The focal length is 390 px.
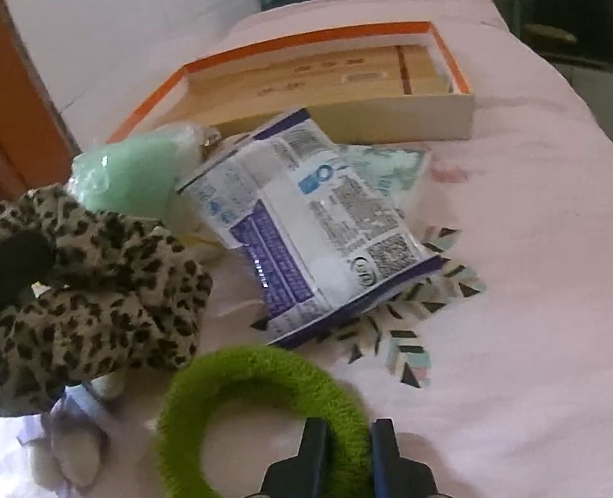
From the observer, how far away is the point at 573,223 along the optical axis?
0.16 metres

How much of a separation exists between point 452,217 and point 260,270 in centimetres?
9.8

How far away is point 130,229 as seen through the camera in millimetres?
133

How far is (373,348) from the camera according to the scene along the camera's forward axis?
0.14 metres

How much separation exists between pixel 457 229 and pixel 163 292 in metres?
0.13

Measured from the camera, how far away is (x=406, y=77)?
310 mm

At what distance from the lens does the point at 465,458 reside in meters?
0.10

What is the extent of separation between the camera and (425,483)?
0.247 feet

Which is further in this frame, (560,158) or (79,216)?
(560,158)

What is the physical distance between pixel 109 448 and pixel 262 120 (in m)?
0.21

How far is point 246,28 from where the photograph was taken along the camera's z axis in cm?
72.4

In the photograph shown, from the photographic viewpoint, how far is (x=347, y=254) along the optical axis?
0.15 metres

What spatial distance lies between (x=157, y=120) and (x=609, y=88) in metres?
2.13

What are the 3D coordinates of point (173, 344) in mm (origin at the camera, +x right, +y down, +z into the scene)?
(-52, 35, 140)

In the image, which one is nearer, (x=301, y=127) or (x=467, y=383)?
(x=467, y=383)

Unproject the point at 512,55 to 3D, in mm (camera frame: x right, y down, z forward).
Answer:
(217, -233, 353)

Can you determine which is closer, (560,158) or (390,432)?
(390,432)

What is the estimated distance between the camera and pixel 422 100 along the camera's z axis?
220mm

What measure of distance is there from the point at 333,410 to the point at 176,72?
44.8 cm

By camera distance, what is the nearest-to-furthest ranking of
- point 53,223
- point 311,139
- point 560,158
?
1. point 53,223
2. point 311,139
3. point 560,158

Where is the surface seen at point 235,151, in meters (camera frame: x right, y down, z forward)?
(-0.036, -0.049, 0.188)

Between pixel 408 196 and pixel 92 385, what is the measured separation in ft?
0.53

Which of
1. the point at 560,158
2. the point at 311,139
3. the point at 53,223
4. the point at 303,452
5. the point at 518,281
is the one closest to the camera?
the point at 303,452
